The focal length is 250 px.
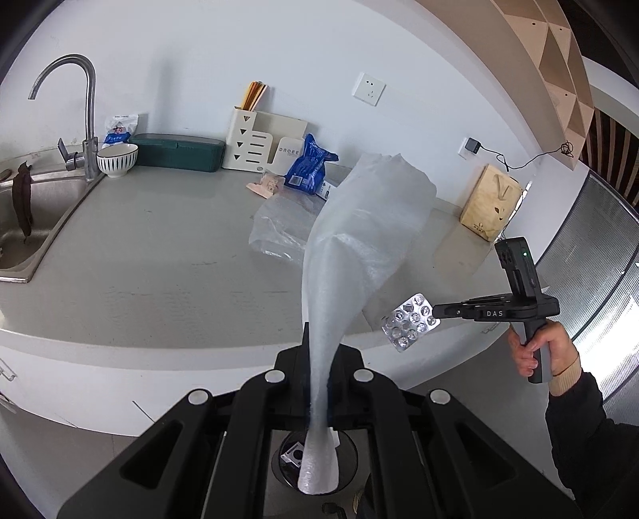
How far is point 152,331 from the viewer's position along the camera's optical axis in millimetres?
212

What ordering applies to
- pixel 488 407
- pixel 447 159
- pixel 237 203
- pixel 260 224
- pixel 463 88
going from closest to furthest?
pixel 260 224 → pixel 237 203 → pixel 463 88 → pixel 447 159 → pixel 488 407

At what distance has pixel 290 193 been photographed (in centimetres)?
57.3

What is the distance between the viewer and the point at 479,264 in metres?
0.720

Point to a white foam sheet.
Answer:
[360, 240]

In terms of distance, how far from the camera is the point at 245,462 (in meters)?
0.041

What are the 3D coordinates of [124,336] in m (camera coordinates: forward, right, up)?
(0.192, -0.206, -0.075)

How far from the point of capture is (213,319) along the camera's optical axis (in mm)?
257

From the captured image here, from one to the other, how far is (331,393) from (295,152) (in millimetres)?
662

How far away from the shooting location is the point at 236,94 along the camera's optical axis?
20.85 inches

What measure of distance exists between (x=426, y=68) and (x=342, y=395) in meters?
0.983

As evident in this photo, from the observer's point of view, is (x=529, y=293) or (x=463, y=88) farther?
(x=463, y=88)

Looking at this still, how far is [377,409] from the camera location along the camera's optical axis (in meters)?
0.061

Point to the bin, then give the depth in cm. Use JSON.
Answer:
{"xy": [348, 455], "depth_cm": 62.7}

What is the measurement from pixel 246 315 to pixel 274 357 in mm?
60

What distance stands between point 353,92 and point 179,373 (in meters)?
0.819

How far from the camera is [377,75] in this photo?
59.6 cm

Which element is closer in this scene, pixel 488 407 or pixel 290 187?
pixel 290 187

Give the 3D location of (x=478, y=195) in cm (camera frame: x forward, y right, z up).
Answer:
(99.1, 78.1, 34.8)
